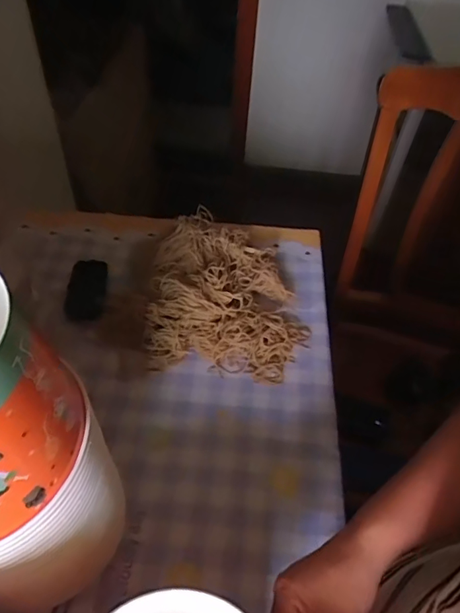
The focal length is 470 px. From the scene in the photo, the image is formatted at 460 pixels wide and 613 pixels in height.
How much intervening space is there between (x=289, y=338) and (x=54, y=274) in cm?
40.3

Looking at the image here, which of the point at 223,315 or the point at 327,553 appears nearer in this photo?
the point at 327,553

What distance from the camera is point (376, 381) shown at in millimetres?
1142

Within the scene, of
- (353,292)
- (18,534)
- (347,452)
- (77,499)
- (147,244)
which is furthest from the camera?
(353,292)

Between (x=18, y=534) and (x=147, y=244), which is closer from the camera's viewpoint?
(x=18, y=534)

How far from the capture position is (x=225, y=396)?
2.044 ft

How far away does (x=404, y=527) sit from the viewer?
37.0 cm

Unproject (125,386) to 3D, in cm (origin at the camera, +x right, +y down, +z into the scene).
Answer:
(-13.9, 10.7, 61.9)

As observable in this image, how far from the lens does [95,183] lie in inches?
67.92

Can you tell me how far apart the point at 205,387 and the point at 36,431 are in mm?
358

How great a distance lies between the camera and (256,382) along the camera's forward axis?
0.636 meters

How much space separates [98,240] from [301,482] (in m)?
0.528

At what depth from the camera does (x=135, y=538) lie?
19.93 inches

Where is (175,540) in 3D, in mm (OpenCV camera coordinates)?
(-59, 255, 508)

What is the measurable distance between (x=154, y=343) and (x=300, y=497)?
0.266m

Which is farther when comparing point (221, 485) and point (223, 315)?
point (223, 315)

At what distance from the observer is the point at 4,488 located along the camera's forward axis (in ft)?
0.914

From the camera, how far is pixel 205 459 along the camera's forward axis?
1.854 feet

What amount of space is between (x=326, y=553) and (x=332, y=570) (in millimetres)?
16

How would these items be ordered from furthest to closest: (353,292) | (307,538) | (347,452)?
(353,292)
(347,452)
(307,538)

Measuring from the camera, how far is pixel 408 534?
14.48 inches

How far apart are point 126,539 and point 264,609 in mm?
160

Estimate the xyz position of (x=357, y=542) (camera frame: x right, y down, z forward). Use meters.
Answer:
(0.102, 0.189, 0.372)
